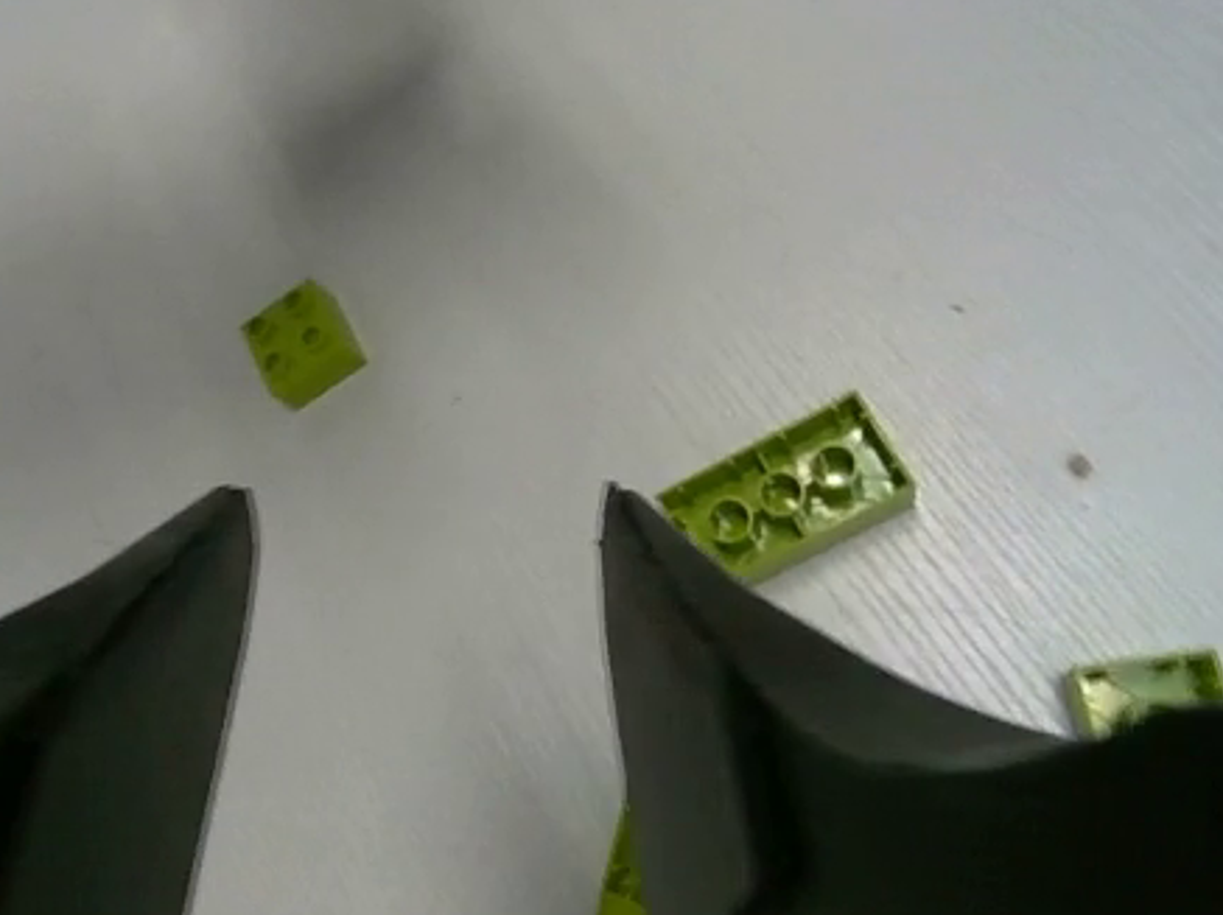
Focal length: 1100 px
Q1. Which is farther away in this picture, the plate or the cube?
A1. the cube

